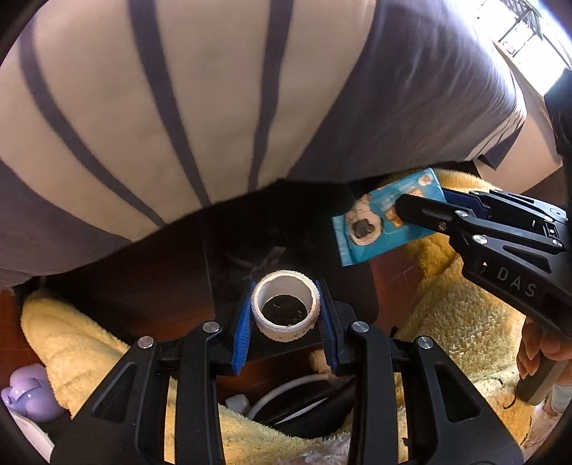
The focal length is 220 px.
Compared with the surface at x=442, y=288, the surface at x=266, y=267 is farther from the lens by 207mm.
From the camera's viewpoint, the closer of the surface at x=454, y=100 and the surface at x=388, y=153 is the surface at x=454, y=100.
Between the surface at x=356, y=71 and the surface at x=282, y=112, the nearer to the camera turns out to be the surface at x=356, y=71.
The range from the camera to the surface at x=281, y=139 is 148mm.
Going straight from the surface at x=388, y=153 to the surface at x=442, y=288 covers 186mm.
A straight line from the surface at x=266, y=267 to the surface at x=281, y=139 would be 321mm long.
